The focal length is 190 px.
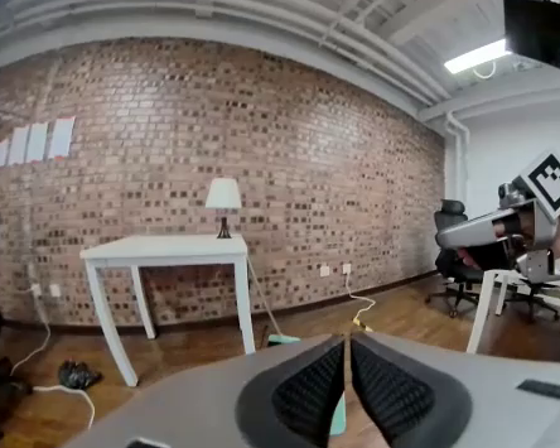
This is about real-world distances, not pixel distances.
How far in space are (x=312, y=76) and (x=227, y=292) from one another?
6.447 ft

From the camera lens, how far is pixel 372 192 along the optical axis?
1.77m

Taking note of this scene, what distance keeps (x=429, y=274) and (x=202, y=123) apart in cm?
322.3

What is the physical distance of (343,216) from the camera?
1691mm

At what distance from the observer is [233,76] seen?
1346mm

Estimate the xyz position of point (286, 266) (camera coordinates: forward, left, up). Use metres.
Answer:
(1.557, -0.050, -0.352)

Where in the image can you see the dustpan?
[336,418]

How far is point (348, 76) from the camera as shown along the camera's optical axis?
5.260 feet

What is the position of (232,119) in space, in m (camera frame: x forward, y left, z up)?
(1.380, 0.377, 0.770)

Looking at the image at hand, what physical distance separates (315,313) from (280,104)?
180.9 centimetres

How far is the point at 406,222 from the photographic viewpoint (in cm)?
195.0

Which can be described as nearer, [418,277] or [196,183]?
[196,183]

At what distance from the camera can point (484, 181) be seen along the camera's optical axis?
1.55 metres

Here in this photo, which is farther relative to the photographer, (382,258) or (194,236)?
(382,258)

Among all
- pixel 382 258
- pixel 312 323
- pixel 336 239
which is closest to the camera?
pixel 312 323

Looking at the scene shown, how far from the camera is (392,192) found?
1855 mm

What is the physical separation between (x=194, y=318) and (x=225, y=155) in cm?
120.7

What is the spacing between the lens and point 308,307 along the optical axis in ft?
5.31
